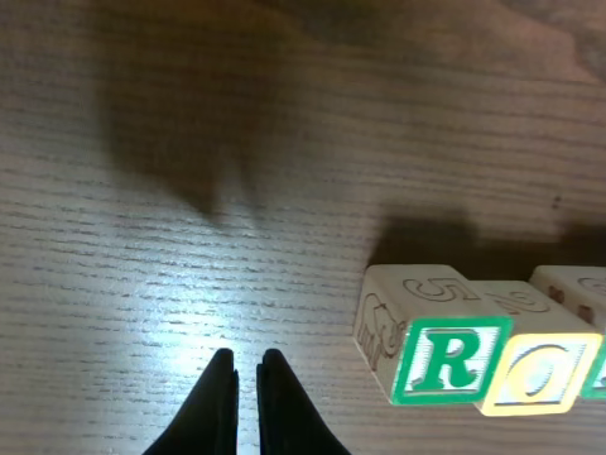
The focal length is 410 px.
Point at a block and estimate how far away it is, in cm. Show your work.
Pixel: (431, 327)
Edges: (354, 335), (508, 335)
Size in pixels = 508 − 354 = 154 px
Actual size ≈ 4.4 cm
Distance = focal length × actual size ÷ size in pixels = 410 × 4.4 ÷ 154 = 11.7 cm
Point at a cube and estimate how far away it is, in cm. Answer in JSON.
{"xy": [599, 292], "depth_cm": 12.4}
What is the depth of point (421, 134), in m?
0.118
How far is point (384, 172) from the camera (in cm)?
12.1
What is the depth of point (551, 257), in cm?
14.0
